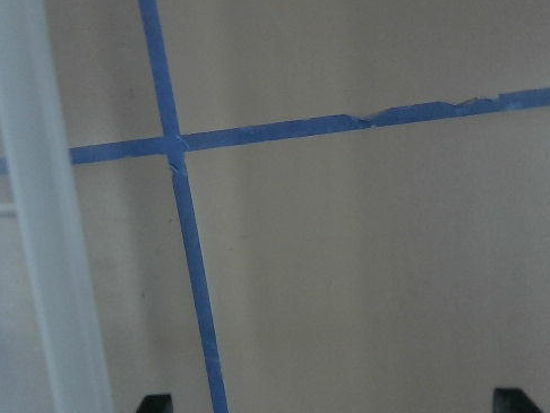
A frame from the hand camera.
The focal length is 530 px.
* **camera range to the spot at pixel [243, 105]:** 30.4cm
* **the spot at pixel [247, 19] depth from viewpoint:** 29.3cm
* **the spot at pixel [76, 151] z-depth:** 31.7cm
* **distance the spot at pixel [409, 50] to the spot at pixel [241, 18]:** 9.4cm
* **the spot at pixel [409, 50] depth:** 29.0cm
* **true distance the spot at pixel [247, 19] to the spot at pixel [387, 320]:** 19.8cm
